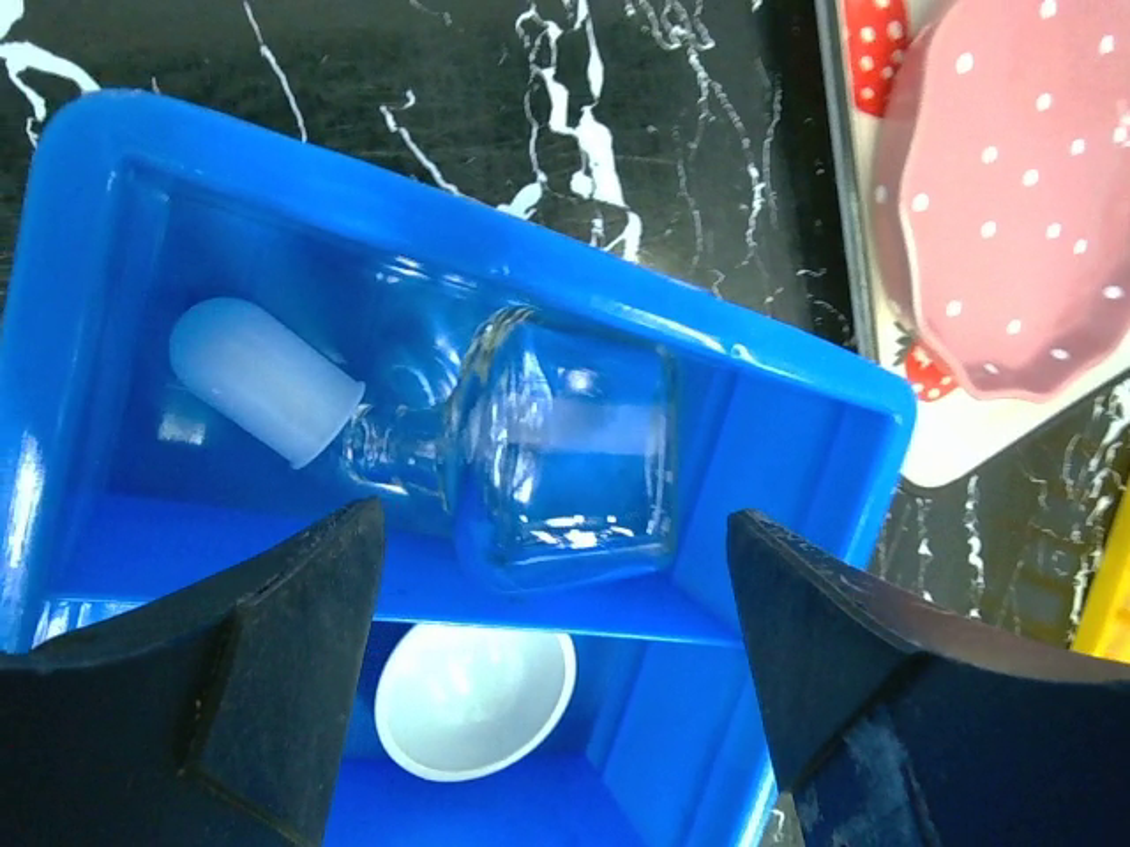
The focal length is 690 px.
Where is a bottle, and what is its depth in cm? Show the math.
Location: (548, 450)
Edges: (261, 440), (673, 452)
Size in pixels = sqrt((673 - 261)**2 + (452 - 440)**2) = 412 px
Physical size ~ 10.2 cm
Distance from the camera = focal length * physical size / size in pixels = 690 * 10.2 / 412 = 17.1 cm
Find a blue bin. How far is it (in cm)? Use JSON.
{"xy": [774, 413], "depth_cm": 22.0}
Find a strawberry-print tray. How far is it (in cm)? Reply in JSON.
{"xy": [963, 431], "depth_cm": 31.9}
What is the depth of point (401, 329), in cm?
20.3
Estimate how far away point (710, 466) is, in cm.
24.5
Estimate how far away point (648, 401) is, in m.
0.17
